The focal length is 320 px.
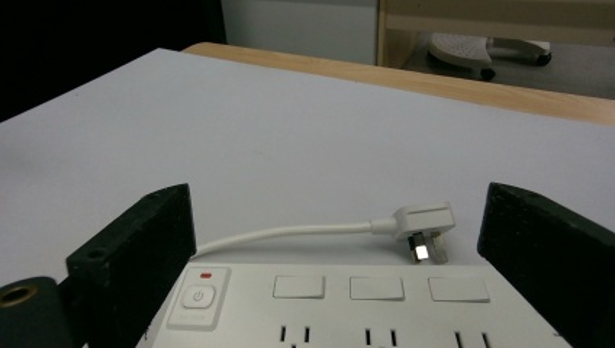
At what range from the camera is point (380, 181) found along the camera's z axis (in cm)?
27.4

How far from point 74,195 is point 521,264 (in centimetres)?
35.4

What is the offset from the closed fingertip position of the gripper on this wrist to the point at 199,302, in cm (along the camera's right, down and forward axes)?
(-7.0, 6.7, 6.7)

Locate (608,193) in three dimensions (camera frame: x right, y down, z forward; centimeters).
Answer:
(23.2, 1.5, 24.1)

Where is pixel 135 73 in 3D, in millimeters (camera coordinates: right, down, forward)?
(-280, -164, 513)

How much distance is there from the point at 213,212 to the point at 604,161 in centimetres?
33.4

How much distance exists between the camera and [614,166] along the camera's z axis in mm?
262

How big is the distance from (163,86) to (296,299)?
0.41 meters

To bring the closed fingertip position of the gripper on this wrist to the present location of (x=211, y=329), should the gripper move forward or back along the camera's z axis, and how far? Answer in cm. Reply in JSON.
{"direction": "forward", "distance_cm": 5.6}

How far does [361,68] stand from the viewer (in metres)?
0.48

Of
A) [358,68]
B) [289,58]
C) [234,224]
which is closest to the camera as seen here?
[234,224]

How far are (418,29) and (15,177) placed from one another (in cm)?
134.7

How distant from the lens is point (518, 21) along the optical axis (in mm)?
1102

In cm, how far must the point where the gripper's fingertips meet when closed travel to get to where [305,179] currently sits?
17.4

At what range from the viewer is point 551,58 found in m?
1.61

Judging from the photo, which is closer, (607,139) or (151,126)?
(607,139)

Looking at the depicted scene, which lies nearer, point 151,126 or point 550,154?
point 550,154

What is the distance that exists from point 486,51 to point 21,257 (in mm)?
1862

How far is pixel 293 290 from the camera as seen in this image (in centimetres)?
18.0

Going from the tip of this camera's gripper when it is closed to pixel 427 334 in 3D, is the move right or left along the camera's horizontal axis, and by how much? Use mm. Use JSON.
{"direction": "right", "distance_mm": 52}

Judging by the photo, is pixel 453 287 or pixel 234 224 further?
pixel 234 224

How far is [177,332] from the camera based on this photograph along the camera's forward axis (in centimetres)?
16.8

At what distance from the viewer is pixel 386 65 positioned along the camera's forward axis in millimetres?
1481

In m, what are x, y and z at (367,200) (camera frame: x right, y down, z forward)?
(0.050, 0.022, 0.260)

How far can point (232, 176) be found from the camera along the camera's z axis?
0.30 metres

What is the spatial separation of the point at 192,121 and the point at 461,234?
1.028ft

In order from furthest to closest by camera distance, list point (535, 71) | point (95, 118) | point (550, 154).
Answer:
point (535, 71), point (95, 118), point (550, 154)
